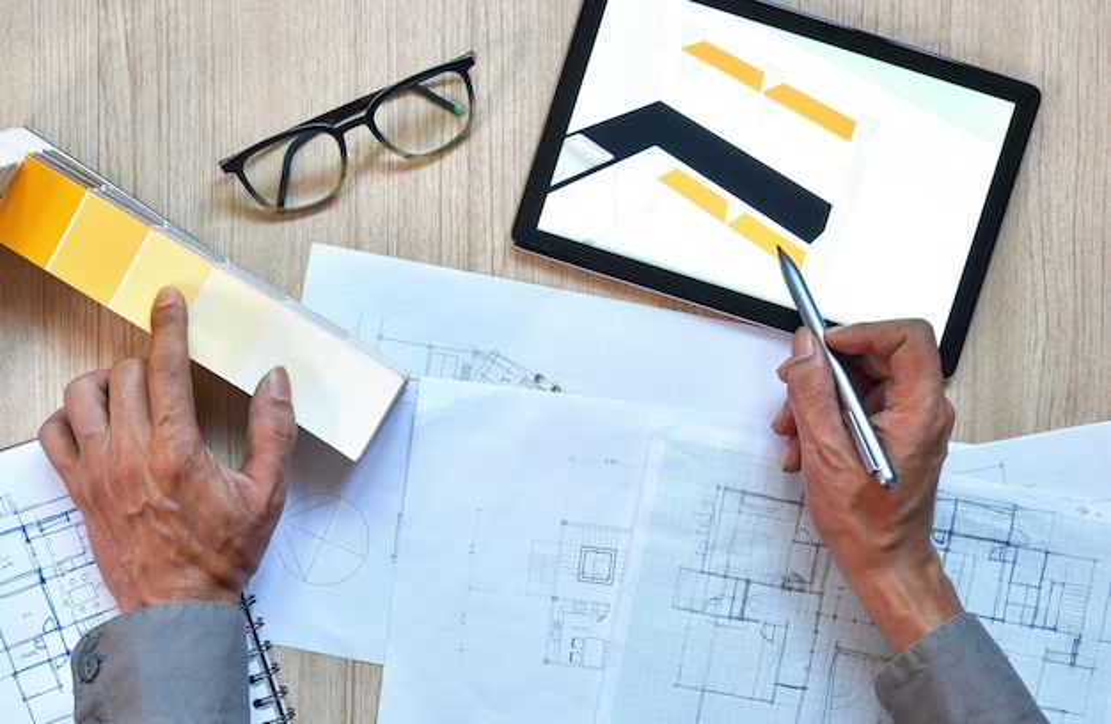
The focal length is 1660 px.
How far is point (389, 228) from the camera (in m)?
0.887
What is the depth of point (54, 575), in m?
0.862
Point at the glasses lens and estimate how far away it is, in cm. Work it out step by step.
Pixel: (297, 171)
Edge pixels: (249, 183), (343, 157)
Size in pixels = √((343 − 249)² + (183 − 157)²) = 98 px
True size ≈ 5.2 cm
Distance = focal length × true size ÷ size in pixels = 1660 × 5.2 ÷ 98 = 88.1 cm
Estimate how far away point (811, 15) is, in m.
0.888
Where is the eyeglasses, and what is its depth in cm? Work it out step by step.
Pixel: (325, 148)
Edge pixels: (244, 185), (471, 87)
Size in pixels = √((471 − 244)² + (185 − 87)²) = 247 px
True size ≈ 13.2 cm
Distance = focal length × true size ÷ size in pixels = 1660 × 13.2 ÷ 247 = 88.7 cm
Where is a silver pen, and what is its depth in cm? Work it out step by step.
Pixel: (840, 378)
Edge pixels: (780, 247), (888, 487)
Size in pixels = √((888 − 780)² + (487 − 247)²) = 263 px
True size ≈ 13.0 cm
Distance = focal length × true size ÷ size in pixels = 1660 × 13.0 ÷ 263 = 82.1 cm
